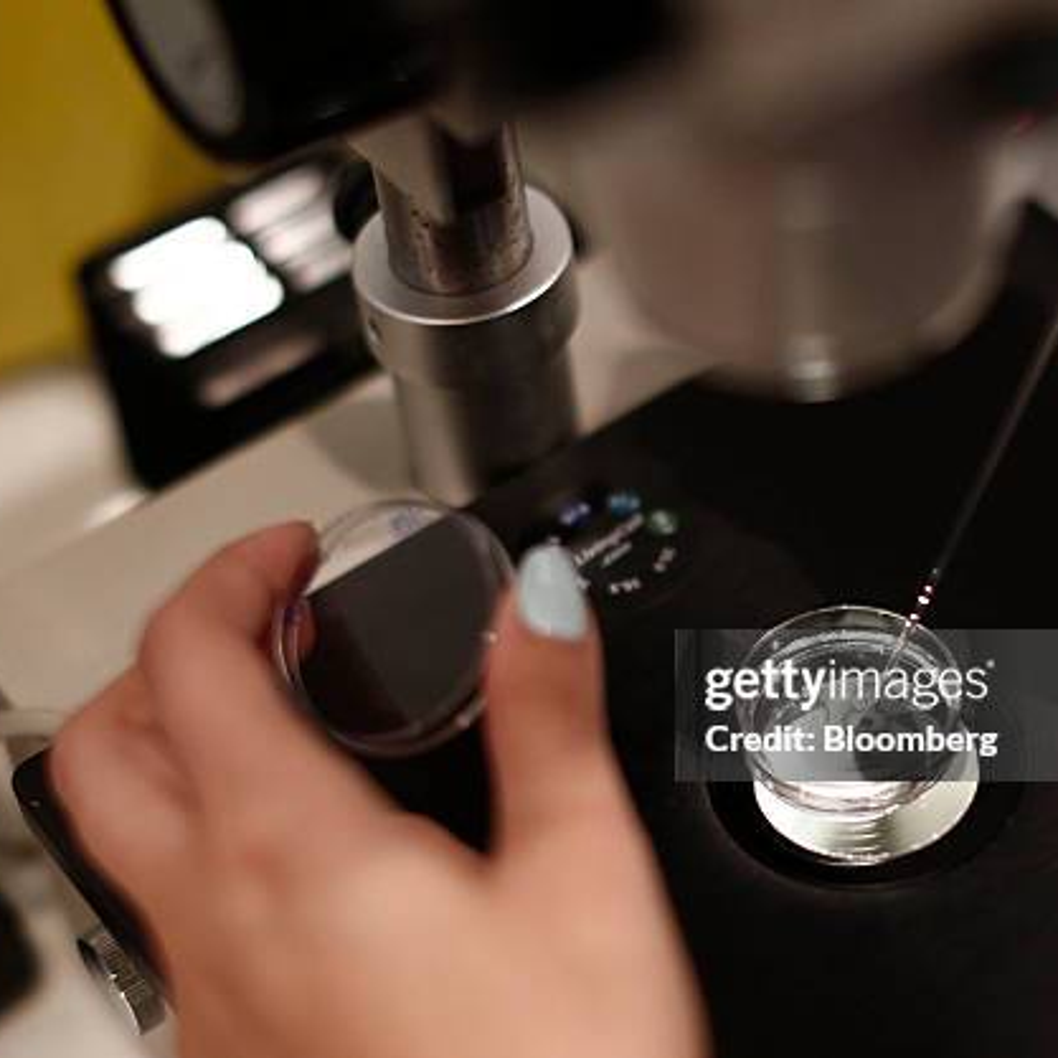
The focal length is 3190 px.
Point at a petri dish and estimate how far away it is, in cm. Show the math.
Position in the image: (394, 627)
Edges: (348, 747), (440, 506)
Size in the image = √((440 - 348)² + (747 - 506)²) = 258 px
Real size ≈ 4.9 cm
Distance = focal length · real size / size in the image = 3190 · 4.9 / 258 = 60.6 cm
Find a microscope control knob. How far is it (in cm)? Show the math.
Position in the image: (123, 980)
Edges: (87, 934), (156, 1026)
Size in the image = √((156 - 87)² + (1026 - 934)²) = 115 px
Real size ≈ 2.1 cm
Distance = focal length · real size / size in the image = 3190 · 2.1 / 115 = 58.3 cm
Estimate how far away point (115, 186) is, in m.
0.75
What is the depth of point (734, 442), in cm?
63.3
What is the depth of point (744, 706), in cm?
58.9
